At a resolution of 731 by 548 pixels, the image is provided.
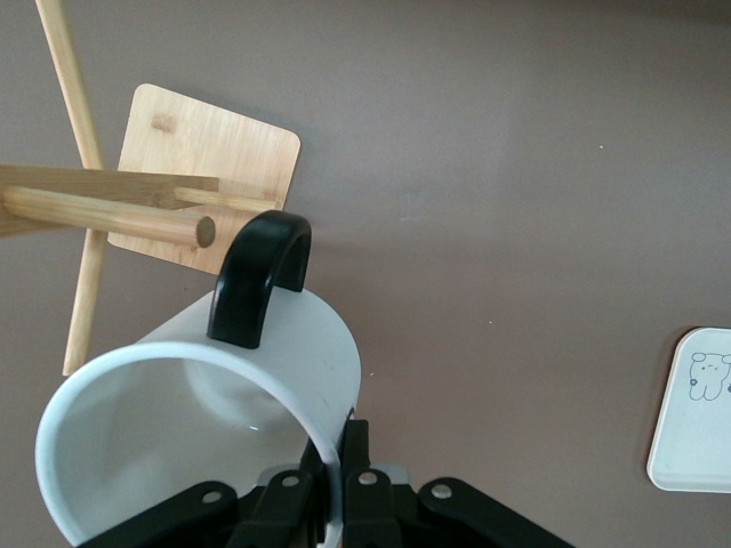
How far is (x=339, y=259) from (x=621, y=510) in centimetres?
49.5

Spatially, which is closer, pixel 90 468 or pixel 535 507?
pixel 90 468

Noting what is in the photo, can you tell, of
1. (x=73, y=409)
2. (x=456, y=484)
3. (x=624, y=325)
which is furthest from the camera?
(x=624, y=325)

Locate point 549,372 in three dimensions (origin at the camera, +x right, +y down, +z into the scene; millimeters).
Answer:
(214, 111, 522)

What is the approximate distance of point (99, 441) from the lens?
155 mm

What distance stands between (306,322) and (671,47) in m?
0.519

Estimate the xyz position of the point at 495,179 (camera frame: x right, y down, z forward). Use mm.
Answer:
(134, -106, 470)

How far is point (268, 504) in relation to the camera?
106 mm

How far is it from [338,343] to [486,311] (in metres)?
0.356

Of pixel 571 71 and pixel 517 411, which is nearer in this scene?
pixel 571 71

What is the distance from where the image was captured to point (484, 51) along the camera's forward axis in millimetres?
443

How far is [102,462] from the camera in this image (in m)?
0.156

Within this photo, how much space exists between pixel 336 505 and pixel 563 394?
1.548 feet

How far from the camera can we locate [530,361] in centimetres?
51.6

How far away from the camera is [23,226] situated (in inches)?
6.09

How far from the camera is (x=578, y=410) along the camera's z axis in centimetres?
53.6

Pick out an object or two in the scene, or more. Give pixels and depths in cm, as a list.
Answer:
- wooden peg (109, 215): 13.8 cm
- cup (206, 421): 19.7 cm
- black loop handle (262, 279): 12.3 cm

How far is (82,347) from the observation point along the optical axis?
0.227 metres
